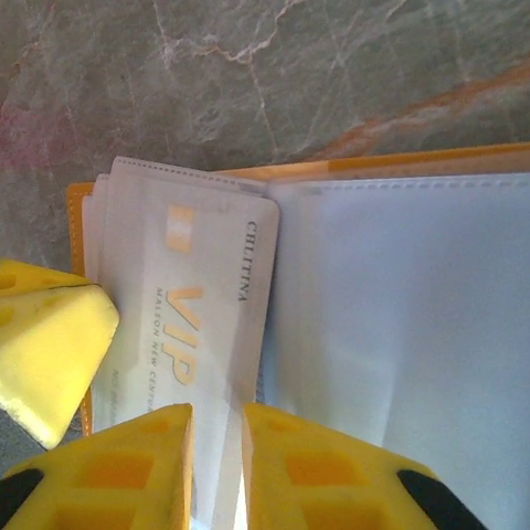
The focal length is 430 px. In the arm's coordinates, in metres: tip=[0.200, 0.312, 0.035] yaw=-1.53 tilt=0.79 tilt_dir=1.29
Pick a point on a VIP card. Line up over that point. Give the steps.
VIP card: pixel (187, 320)
Spot straight below the gripper: (241, 410)
Offset right in the image ≈ -0.018 m
Offset up in the image ≈ 0.018 m
Image right, in the arm's axes = (cos(yaw), sin(yaw)) = (cos(-1.53), sin(-1.53)) = (0.041, -0.999)
Image up, in the arm's axes = (-sin(yaw), cos(yaw)) = (0.999, 0.041)
Move = offset right * image right + offset up * image up = -0.018 * (0.041, -0.999) + 0.018 * (0.999, 0.041) = (0.017, 0.019) m
Target = tip + move = (0.200, 0.312) + (0.017, 0.019) = (0.217, 0.331) m
Length of the move = sqrt(0.017^2 + 0.019^2) = 0.025 m
Lined up to begin with (within 0.02 m)? 0.025 >= 0.02, so no
